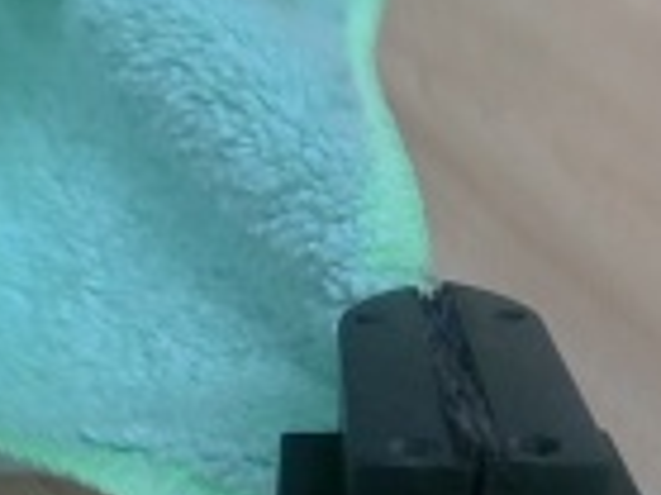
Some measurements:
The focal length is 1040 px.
What is the depth value of point (225,349)?
[1] 0.165 meters [2] 0.348 meters [3] 0.078 meters
[1] 0.165 meters
What is the depth value of point (197,292)?
[1] 0.322 meters [2] 0.169 meters
[2] 0.169 meters
What is the depth value of point (615,54)?
[1] 0.390 meters [2] 0.130 meters [3] 0.675 meters [4] 0.225 meters
[4] 0.225 meters
What is the depth value of point (240,83)?
[1] 0.167 meters [2] 0.085 meters
[1] 0.167 meters
